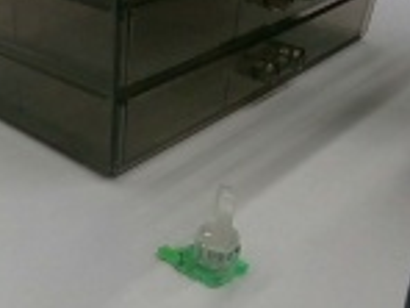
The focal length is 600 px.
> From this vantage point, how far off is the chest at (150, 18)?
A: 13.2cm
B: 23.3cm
B
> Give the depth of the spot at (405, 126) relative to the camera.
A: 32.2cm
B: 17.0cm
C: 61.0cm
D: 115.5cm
A
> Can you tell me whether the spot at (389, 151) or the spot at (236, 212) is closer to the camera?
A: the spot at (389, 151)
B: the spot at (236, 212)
B
